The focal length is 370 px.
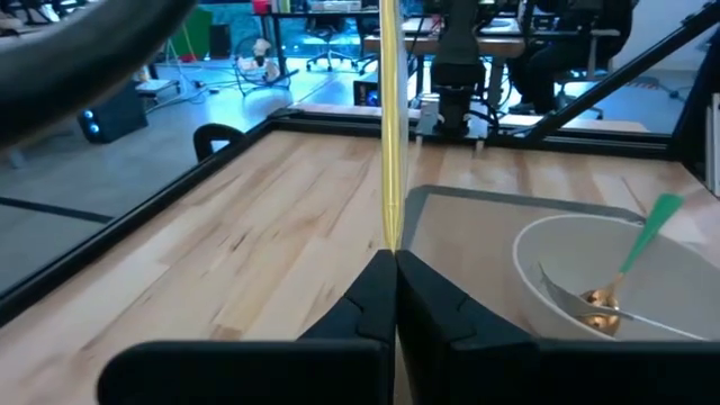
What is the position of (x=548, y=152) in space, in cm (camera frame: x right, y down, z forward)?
(32.3, -9.4, 62.9)

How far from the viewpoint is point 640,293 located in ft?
1.001

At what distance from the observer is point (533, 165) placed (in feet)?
1.931

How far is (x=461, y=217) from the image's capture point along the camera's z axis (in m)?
0.468

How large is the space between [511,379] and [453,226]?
423mm

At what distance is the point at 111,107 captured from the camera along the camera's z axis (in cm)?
317.2

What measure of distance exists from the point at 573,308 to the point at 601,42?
3256mm

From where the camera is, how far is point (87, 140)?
10.631ft

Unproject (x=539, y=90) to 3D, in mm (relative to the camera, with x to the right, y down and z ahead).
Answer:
(1364, -893, 2792)

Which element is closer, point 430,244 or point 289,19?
point 430,244

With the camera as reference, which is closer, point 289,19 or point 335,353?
point 335,353

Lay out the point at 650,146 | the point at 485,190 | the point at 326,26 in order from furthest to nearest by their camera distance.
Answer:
the point at 326,26, the point at 650,146, the point at 485,190

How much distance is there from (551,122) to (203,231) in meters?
0.575

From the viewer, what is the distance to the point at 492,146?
656mm

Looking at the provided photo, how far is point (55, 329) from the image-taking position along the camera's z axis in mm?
333

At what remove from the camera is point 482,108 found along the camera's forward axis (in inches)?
26.61

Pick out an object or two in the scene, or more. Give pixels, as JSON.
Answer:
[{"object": "gold spoon", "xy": [597, 302]}]

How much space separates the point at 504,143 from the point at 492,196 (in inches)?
7.29
